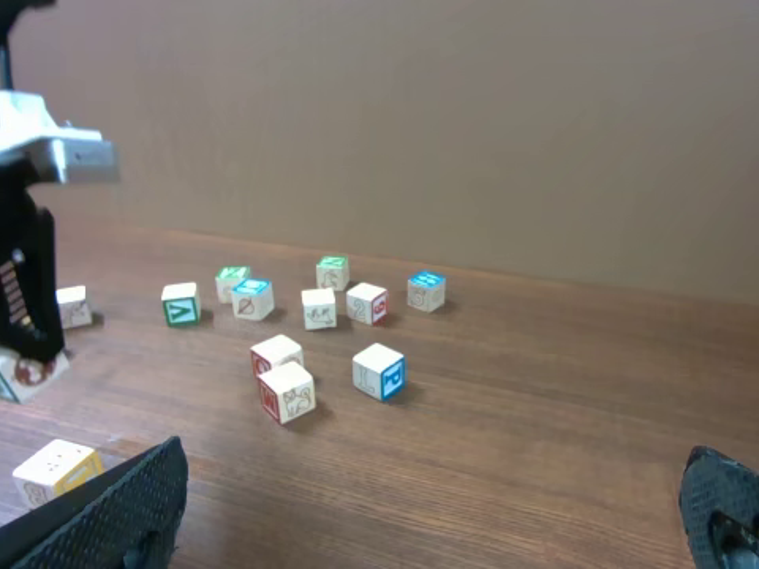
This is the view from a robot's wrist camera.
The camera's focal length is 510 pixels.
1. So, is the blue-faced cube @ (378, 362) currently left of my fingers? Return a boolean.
True
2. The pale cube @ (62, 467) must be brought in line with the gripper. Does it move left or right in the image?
Right.
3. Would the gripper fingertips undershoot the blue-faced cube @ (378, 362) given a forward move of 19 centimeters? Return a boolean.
True
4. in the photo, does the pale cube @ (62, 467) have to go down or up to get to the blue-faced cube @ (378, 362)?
Up.
